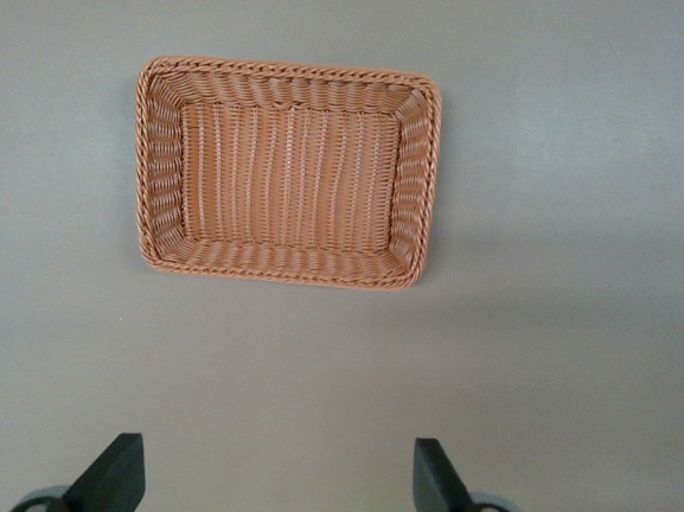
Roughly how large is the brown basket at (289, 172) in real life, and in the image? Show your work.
Actual size: about 34.4 cm
Edge pixels: (138, 162), (433, 183)
Apparent size = sqrt((433 - 138)^2 + (183 - 162)^2) = 296 px
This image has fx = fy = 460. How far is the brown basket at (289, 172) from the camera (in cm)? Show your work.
Distance from the camera = focal length * actual size / apparent size = 460 * 34.4 / 296 = 53.5 cm
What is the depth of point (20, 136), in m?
0.60
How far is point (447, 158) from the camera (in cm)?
58.2
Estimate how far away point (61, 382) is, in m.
0.67
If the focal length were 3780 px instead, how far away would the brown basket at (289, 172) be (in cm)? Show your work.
Distance from the camera = focal length * actual size / apparent size = 3780 * 34.4 / 296 = 439.3 cm
